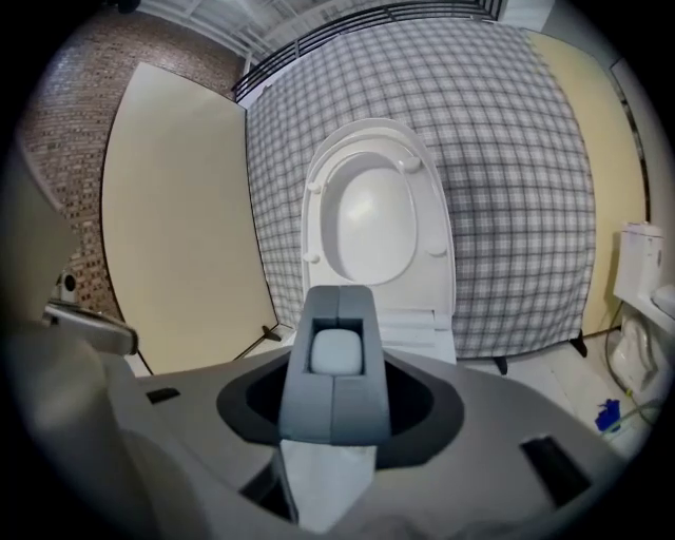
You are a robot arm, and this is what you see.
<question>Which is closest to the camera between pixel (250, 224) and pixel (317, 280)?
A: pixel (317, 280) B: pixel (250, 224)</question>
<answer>A</answer>
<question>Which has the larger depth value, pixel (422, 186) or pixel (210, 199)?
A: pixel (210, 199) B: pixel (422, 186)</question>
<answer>A</answer>
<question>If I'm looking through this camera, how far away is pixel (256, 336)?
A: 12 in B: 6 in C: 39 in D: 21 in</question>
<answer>C</answer>
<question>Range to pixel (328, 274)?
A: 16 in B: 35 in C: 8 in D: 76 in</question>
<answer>A</answer>
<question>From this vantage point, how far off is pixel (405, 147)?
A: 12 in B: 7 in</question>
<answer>A</answer>
